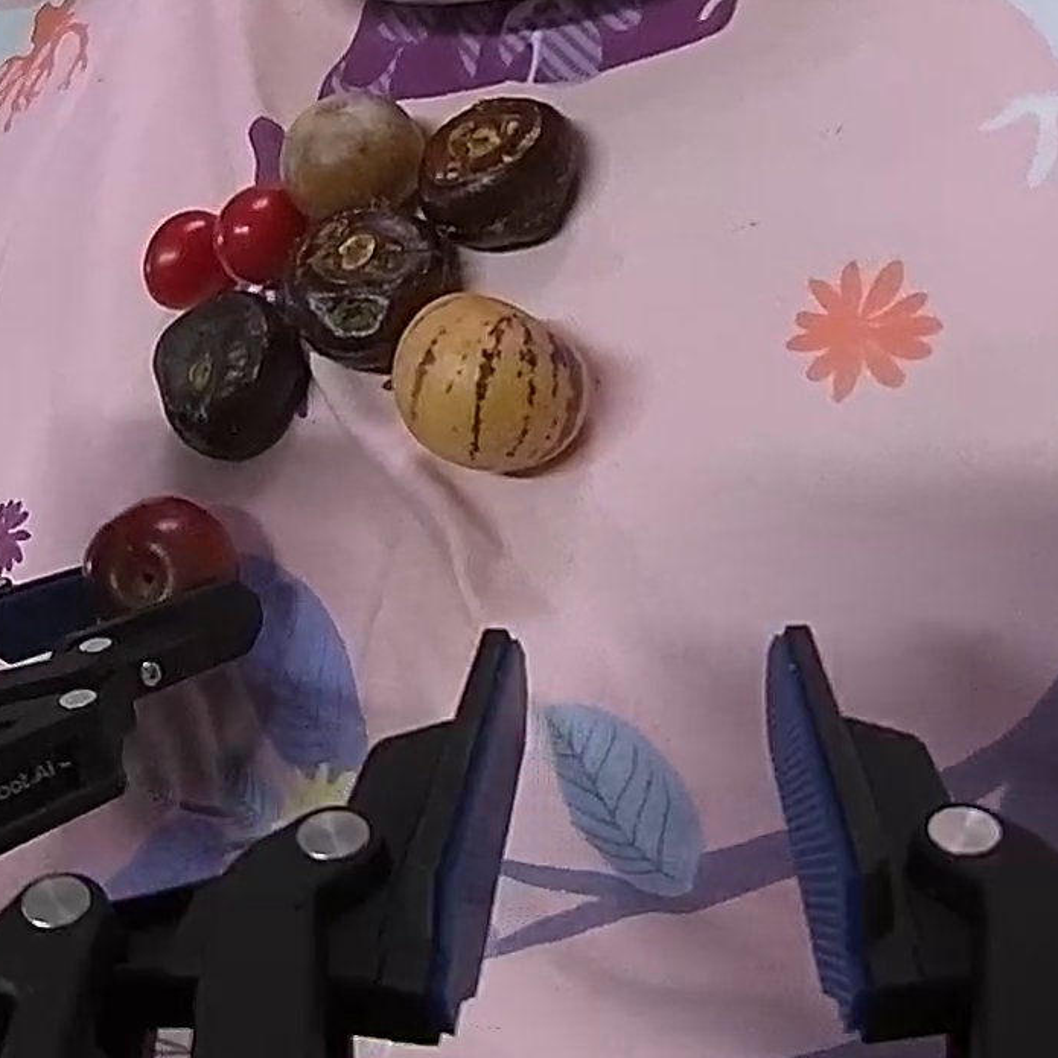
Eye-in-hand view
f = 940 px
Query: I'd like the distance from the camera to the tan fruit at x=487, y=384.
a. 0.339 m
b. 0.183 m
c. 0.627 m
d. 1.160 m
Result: b.
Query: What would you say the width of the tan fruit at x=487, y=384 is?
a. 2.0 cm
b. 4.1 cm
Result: b.
